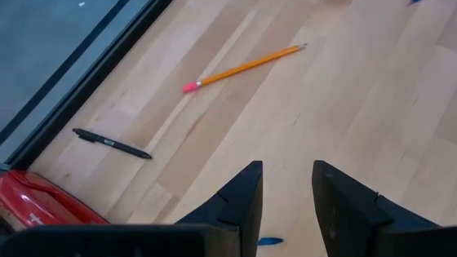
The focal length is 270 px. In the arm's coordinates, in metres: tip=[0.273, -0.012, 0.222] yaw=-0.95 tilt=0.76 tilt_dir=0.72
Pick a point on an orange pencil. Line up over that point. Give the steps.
Orange pencil: pixel (193, 85)
Where the gripper would land: (290, 222)
Gap right in the image ≈ -0.143 m
Gap up in the image ≈ 0.204 m
Image right, in the arm's axes = (cos(yaw), sin(yaw)) = (cos(-0.95), sin(-0.95)) = (0.582, -0.813)
Image up, in the arm's axes = (-sin(yaw), cos(yaw)) = (0.813, 0.582)
Move = gap right × image right + gap up × image up = -0.143 × (0.582, -0.813) + 0.204 × (0.813, 0.582) = (0.083, 0.235) m
New position = tip + move = (0.273, -0.012) + (0.083, 0.235) = (0.356, 0.223) m
Distance to move = √(0.083² + 0.235²) = 0.249 m
Lined up already (within 0.02 m)? 0.249 ≥ 0.02, so no
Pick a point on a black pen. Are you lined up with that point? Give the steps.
Black pen: pixel (86, 135)
Where the gripper would land: (290, 222)
Gap right in the image ≈ -0.308 m
Gap up in the image ≈ 0.129 m
Image right, in the arm's axes = (cos(yaw), sin(yaw)) = (cos(-0.95), sin(-0.95)) = (0.582, -0.813)
Image up, in the arm's axes = (-sin(yaw), cos(yaw)) = (0.813, 0.582)
Move = gap right × image right + gap up × image up = -0.308 × (0.582, -0.813) + 0.129 × (0.813, 0.582) = (-0.074, 0.325) m
New position = tip + move = (0.273, -0.012) + (-0.074, 0.325) = (0.199, 0.313) m
Distance to move = √((-0.074)² + 0.325²) = 0.333 m
Lined up (within 0.02 m)? 0.333 ≥ 0.02, so no
